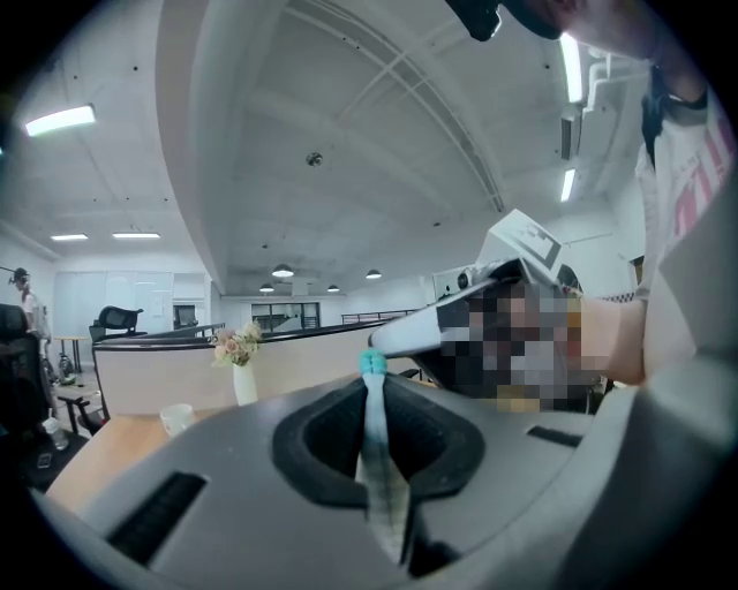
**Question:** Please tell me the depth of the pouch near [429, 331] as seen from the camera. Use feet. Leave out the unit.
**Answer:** 0.4

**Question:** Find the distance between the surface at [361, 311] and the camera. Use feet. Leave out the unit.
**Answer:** 21.3

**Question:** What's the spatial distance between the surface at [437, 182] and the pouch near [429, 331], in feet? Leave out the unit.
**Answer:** 13.1

